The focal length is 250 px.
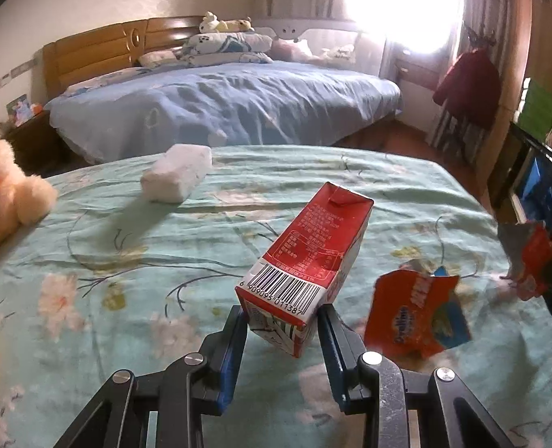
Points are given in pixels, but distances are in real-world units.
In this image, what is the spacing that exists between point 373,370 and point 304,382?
6.7cm

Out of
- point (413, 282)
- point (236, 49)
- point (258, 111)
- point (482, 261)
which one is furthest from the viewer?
point (236, 49)

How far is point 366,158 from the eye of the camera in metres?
0.335

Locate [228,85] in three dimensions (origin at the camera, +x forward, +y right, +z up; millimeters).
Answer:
(456, -98, 290)

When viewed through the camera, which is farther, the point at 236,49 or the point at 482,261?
the point at 236,49

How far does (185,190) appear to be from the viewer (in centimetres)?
22.7

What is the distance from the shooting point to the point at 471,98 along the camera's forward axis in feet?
4.378

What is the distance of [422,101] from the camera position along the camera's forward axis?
1955 millimetres

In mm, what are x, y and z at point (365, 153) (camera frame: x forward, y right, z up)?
(347, 132, 108)

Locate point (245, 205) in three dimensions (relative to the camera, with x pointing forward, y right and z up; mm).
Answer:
(233, -29, 17)

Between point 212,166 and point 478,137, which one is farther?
point 478,137

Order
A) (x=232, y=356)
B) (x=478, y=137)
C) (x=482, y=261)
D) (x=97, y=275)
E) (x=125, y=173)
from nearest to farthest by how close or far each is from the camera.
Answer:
(x=232, y=356)
(x=97, y=275)
(x=482, y=261)
(x=125, y=173)
(x=478, y=137)

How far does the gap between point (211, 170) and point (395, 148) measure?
183.5cm

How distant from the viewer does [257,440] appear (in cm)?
9.0

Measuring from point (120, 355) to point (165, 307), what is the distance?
46 millimetres

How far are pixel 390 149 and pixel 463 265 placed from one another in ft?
5.760

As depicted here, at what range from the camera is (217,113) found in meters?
0.402

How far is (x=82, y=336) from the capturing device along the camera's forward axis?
12.0 centimetres

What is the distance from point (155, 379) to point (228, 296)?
93 mm

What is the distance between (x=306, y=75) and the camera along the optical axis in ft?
2.217

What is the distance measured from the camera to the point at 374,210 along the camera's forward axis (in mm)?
241

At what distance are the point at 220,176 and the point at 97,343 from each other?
21.0 cm

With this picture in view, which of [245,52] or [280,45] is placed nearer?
[245,52]
